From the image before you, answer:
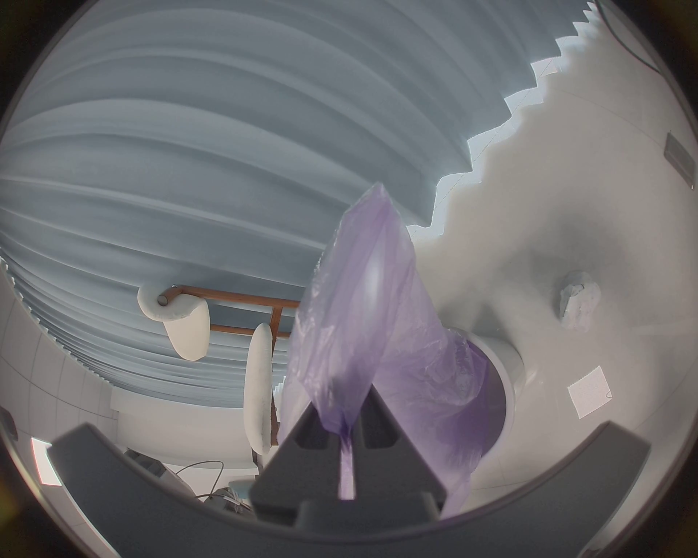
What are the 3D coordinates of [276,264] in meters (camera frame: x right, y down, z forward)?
(-0.222, -0.047, 0.564)

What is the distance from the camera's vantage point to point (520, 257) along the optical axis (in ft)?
1.058

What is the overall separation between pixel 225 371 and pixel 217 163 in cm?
141.7

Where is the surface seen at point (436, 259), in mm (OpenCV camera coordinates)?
(266, -60, 533)

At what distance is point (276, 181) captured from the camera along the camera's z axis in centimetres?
41.6

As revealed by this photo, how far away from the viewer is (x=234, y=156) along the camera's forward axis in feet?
1.126

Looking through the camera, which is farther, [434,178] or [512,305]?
[434,178]

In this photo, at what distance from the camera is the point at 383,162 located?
1.348ft

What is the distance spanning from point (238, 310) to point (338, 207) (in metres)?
0.577

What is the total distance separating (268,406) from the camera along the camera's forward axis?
34.9 cm

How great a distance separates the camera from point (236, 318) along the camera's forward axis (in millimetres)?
717

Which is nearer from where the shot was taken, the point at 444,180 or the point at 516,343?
the point at 516,343

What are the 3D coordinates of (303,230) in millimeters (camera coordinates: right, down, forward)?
(-118, -129, 476)

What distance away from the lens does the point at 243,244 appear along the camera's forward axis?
50.6 cm

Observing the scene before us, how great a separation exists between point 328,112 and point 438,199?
1.343ft

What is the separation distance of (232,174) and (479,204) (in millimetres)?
628

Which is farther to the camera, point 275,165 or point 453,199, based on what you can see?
point 453,199

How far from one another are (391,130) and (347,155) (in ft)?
0.450

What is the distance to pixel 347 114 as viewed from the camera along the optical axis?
33.3 cm

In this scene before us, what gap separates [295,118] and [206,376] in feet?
5.906

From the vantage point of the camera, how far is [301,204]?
0.462 meters
